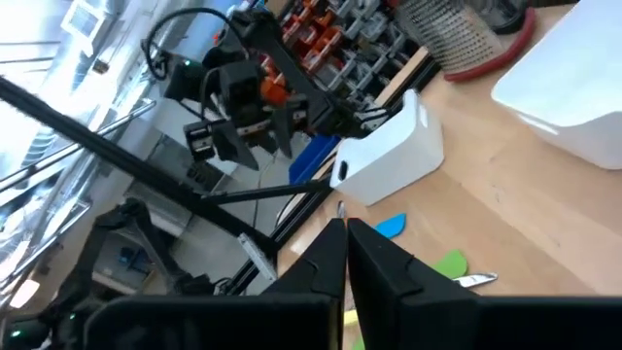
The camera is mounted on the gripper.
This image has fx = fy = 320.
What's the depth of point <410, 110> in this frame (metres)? The camera is 0.509 metres from point <410, 110>.
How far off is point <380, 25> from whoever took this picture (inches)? That's 83.1 inches.
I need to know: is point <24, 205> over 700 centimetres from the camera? nope
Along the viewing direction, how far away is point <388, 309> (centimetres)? Roughly 6.4 centimetres from the viewpoint.
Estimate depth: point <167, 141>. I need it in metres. Around 4.725 metres.
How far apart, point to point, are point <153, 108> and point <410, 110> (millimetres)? I'd say 4851 millimetres.
